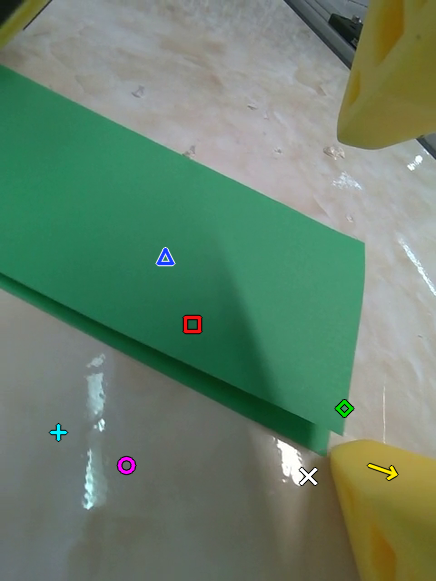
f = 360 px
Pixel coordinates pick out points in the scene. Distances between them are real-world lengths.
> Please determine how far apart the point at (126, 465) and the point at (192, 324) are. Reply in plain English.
~0.042 m
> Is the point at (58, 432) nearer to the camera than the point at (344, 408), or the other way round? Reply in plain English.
The point at (58, 432).
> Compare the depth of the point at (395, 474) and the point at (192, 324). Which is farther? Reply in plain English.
The point at (192, 324) is the farther one.
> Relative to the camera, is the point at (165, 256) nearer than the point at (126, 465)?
Nope.
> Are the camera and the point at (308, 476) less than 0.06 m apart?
Nope.
